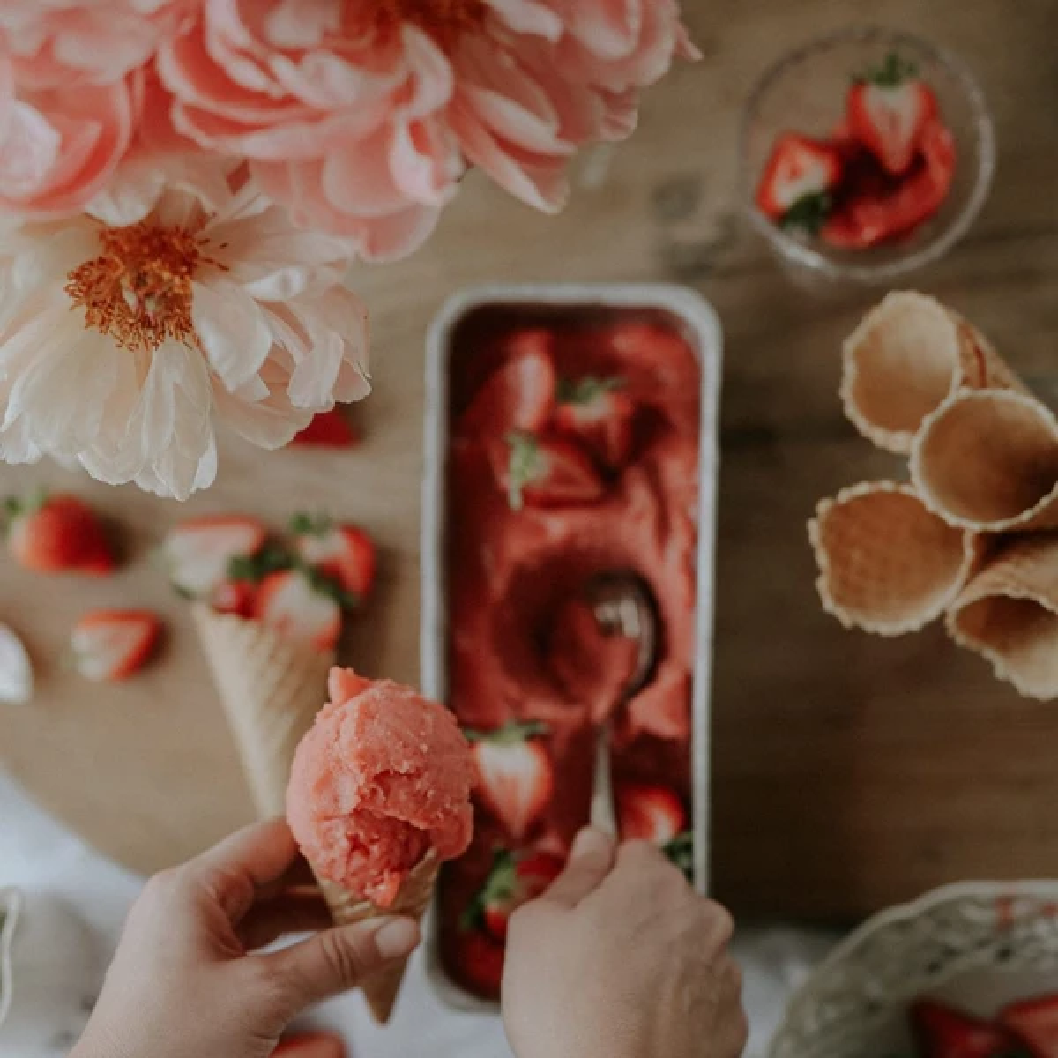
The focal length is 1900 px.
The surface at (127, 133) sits 0.53 meters from the camera.
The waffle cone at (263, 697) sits 0.75 meters from the camera.
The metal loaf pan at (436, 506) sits 0.73 meters from the camera.
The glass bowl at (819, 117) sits 0.77 meters from the camera.
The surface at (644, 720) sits 0.74 meters from the camera.
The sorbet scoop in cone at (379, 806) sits 0.62 meters from the camera.
